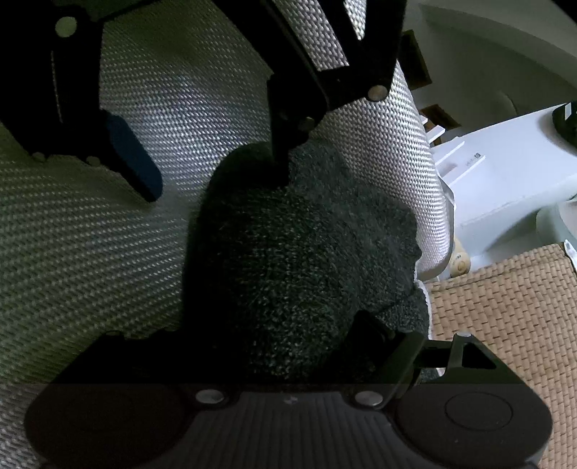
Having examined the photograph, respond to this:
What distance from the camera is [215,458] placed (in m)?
0.036

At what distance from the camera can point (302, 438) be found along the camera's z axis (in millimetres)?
42

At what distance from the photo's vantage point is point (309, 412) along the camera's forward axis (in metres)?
0.050

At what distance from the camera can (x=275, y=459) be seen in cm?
3.7

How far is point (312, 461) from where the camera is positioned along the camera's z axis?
3.6cm

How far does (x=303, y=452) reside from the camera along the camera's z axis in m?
0.039

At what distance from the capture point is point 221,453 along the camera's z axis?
0.037 meters

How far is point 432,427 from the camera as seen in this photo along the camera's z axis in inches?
1.62
